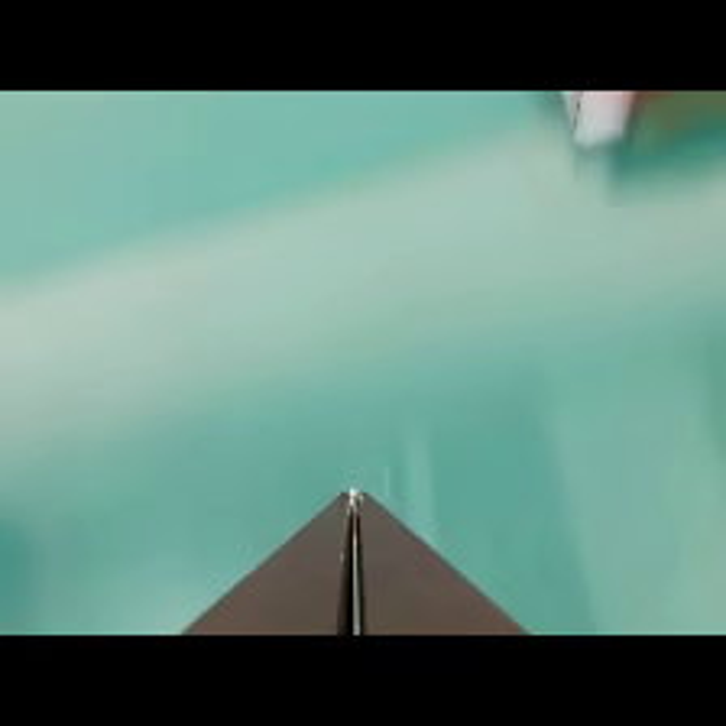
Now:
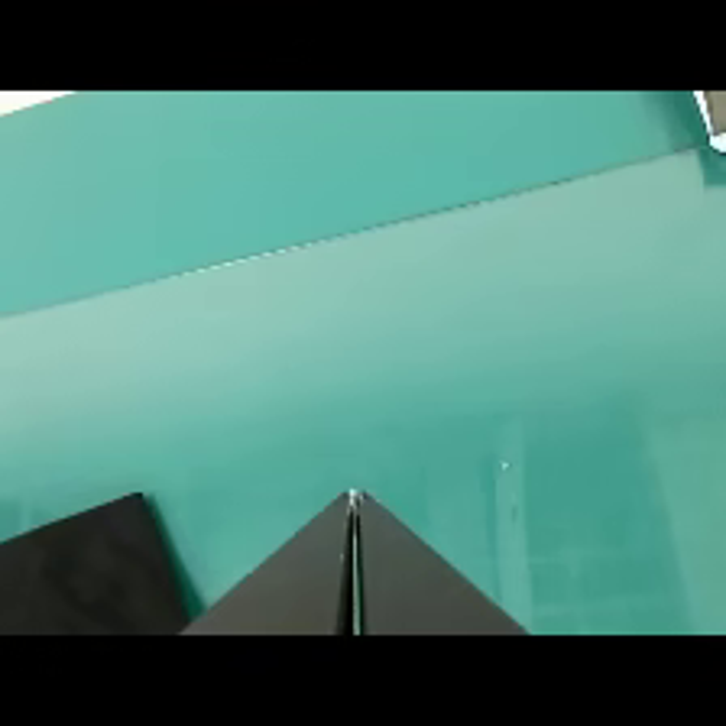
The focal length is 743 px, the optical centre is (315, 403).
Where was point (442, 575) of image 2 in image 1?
on the gripper
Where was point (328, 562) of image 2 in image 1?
on the gripper
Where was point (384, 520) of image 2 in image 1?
on the gripper
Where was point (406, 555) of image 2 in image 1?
on the gripper
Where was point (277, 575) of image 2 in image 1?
on the gripper
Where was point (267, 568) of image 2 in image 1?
on the gripper
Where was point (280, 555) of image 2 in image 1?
on the gripper
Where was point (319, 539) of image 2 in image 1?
on the gripper
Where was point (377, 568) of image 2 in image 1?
on the gripper
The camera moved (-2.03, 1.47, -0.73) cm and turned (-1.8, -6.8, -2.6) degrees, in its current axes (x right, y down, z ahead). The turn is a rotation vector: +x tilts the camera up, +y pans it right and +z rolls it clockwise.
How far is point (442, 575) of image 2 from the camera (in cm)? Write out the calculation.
Same point in image 1: it moves with the camera, so can't triangulate
Estimated depth ≈ 12.2 cm
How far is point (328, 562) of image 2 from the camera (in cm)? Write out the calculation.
Same point in image 1: it moves with the camera, so can't triangulate
Estimated depth ≈ 12.8 cm
